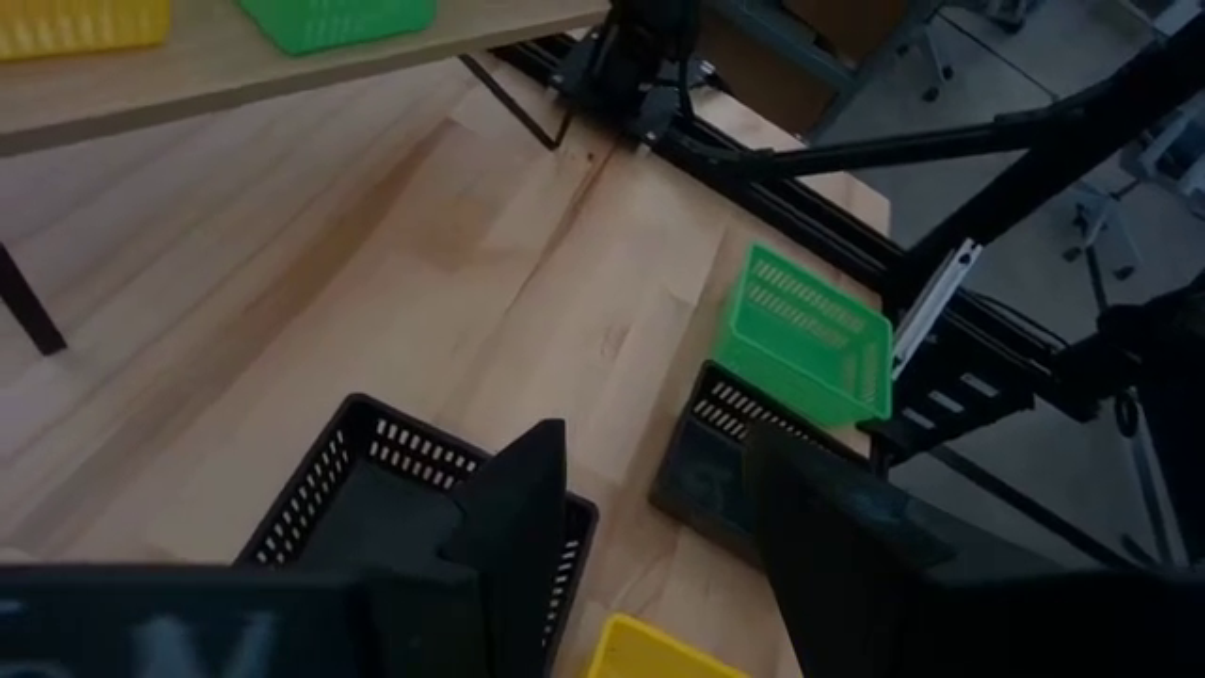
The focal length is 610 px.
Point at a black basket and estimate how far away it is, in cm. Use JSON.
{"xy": [373, 435], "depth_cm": 34.7}
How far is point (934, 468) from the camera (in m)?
1.913
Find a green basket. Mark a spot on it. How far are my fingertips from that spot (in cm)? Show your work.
Where the fingertips would meet: at (663, 451), depth ≈ 11.0 cm
Green basket: at (307, 27), depth ≈ 29.5 cm
Forward = object depth − fingertip depth = 29.5 − 11.0 = 18.5 cm
Right of the fingertips ≈ -15.6 cm
Down from the fingertips ≈ -17.4 cm
Straight-line distance = √(forward² + right² + down²) = √(18.5² + (-15.6)² + (-17.4)²) = 29.8 cm
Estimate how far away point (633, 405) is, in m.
0.465
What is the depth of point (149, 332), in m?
0.354
